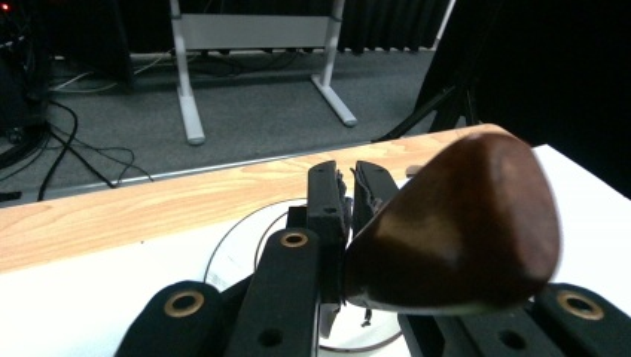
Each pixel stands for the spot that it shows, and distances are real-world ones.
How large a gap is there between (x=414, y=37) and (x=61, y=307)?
268.6 cm

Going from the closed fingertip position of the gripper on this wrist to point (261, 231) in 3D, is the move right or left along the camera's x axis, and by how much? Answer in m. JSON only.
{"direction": "left", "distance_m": 0.058}

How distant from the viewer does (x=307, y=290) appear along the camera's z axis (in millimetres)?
60

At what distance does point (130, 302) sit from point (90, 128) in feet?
4.518

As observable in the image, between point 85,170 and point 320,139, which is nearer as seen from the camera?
point 85,170

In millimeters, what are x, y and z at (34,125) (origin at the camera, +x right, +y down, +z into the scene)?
(-1044, -197, 1196)

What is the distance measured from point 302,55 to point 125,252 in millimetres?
2119

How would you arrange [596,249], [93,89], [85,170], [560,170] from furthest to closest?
1. [93,89]
2. [85,170]
3. [560,170]
4. [596,249]

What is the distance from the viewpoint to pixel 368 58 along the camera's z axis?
2.351m

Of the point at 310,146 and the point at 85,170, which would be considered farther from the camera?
the point at 310,146

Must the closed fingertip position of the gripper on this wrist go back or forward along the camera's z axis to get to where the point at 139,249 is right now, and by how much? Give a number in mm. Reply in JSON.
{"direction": "forward", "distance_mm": 169}

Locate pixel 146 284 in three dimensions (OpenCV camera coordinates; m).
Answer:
(-0.135, 0.086, 0.258)

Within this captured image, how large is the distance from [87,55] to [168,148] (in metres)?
0.584

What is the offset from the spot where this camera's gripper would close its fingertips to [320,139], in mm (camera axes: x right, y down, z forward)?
(21, -191, 1409)

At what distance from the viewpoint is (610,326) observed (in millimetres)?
53

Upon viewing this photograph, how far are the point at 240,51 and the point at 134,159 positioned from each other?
1.152 metres

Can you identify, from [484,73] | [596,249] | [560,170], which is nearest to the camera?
[596,249]

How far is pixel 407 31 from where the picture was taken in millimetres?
2396

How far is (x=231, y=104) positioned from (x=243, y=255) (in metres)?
1.459

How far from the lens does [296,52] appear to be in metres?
2.218

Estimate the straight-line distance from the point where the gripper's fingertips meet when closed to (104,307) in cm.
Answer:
23.0

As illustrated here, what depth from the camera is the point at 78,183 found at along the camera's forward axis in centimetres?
111.8

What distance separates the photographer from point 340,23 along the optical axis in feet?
5.286

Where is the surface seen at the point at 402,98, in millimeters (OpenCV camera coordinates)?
(537, -482, 1955)

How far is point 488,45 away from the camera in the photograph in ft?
4.296

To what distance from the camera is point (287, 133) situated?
1.516 metres

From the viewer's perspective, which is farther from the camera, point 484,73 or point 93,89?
point 93,89
